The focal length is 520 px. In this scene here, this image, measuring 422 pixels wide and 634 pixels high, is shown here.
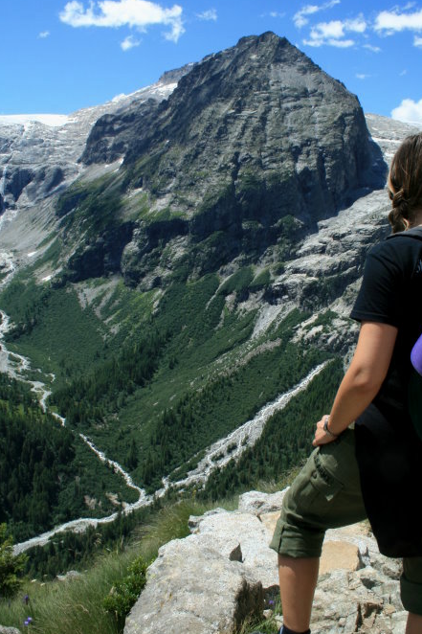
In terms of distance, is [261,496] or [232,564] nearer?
[232,564]

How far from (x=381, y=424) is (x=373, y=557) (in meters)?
5.35

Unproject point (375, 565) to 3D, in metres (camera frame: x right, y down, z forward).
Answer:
(2.48, 3.74, 7.75)

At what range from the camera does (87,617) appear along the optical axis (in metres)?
5.68

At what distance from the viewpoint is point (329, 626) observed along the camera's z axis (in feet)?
17.1

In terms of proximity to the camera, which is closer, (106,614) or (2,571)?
(106,614)

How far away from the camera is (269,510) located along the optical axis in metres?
10.9

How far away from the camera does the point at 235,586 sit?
5.59m

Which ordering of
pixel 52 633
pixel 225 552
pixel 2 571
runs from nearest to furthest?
pixel 52 633 < pixel 225 552 < pixel 2 571

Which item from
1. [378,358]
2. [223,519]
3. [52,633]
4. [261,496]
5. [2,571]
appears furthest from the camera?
[2,571]

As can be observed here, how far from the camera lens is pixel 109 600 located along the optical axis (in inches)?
220

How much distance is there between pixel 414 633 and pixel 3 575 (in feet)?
59.1

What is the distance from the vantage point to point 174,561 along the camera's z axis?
20.2 ft

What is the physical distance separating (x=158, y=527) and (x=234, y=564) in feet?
13.1

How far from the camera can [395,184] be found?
419 cm

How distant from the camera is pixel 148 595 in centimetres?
566

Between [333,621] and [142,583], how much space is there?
2129 mm

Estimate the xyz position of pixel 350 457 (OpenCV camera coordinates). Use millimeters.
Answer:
(1060, 1063, 3903)

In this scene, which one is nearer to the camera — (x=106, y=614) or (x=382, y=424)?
(x=382, y=424)

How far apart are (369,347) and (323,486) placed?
1.18 meters

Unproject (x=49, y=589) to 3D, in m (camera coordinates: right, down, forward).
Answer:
(-2.98, 5.03, 9.66)

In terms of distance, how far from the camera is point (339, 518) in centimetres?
416

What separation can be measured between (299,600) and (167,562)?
2362 mm
